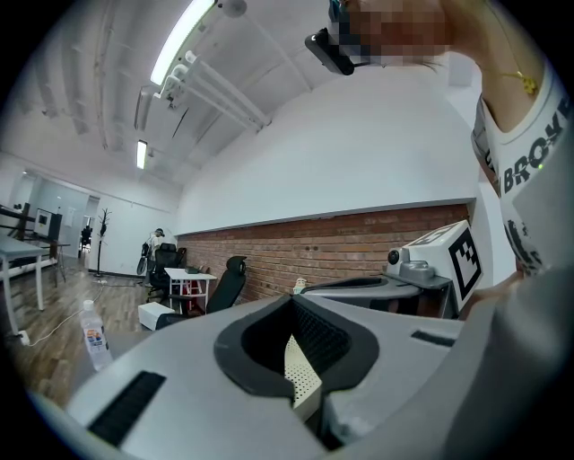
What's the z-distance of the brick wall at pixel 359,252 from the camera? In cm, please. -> 84.3 centimetres
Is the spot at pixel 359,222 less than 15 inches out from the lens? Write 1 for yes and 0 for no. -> 0
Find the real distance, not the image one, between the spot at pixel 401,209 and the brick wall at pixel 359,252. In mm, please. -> 398 millimetres
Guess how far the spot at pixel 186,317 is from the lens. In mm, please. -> 953 millimetres
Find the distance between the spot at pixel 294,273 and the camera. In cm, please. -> 109.0 centimetres
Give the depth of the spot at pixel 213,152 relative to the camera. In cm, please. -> 249.7 centimetres
